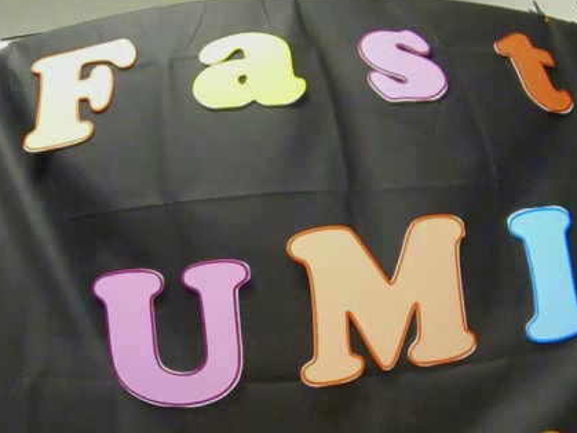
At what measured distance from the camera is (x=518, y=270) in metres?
0.749

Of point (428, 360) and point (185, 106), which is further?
point (185, 106)

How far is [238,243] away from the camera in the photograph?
2.509ft

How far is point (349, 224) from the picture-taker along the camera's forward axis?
2.528 feet

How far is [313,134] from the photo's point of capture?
0.828 meters

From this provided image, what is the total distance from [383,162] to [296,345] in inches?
15.84

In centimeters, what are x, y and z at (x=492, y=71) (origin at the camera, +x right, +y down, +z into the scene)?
(48.1, -37.8, 87.7)

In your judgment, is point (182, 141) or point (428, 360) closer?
point (428, 360)

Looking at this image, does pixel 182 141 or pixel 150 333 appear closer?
pixel 150 333

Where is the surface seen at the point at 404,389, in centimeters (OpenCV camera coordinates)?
(21.8, 32.2, 69.6)

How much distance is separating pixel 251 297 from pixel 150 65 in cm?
61.8

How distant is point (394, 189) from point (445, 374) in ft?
1.233

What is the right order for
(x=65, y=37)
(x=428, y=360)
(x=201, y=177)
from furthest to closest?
(x=65, y=37), (x=201, y=177), (x=428, y=360)

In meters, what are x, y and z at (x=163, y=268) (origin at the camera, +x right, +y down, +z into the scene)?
(-0.224, 0.104, 0.760)

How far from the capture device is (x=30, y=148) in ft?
2.797

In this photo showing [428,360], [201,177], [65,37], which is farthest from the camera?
[65,37]

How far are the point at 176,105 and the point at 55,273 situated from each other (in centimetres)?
46.0

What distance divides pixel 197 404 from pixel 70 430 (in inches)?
10.38

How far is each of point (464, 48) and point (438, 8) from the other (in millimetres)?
150

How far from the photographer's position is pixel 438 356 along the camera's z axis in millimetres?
700

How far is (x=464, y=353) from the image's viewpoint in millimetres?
702

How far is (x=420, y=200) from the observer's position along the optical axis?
0.783m

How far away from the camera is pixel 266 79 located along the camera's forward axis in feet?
2.867
